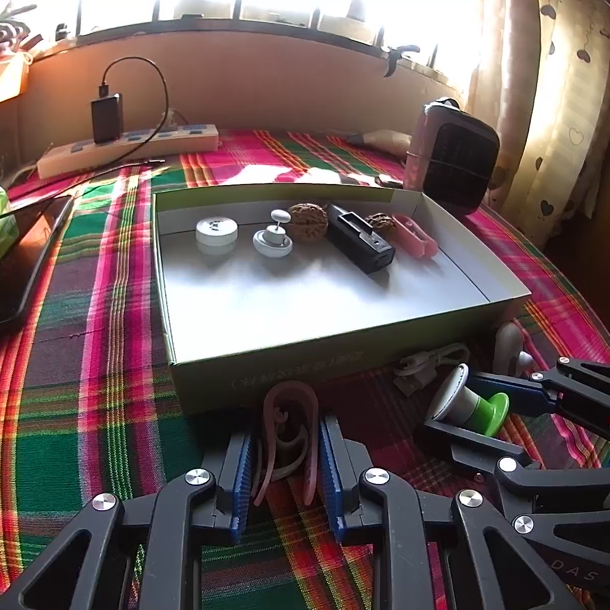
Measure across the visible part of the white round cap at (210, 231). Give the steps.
True size ≈ 2.6 cm
Endpoints: (195, 231), (237, 231)
Size in the image = 237 − 195 = 42 px
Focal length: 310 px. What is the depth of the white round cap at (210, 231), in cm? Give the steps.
Distance from the camera = focal length × true size / size in the image = 310 × 2.6 / 42 = 19.2 cm
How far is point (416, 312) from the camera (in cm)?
19.0
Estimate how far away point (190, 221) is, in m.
0.204
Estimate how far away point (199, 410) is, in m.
0.122
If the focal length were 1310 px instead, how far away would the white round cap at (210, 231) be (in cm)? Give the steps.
Distance from the camera = focal length × true size / size in the image = 1310 × 2.6 / 42 = 81.1 cm
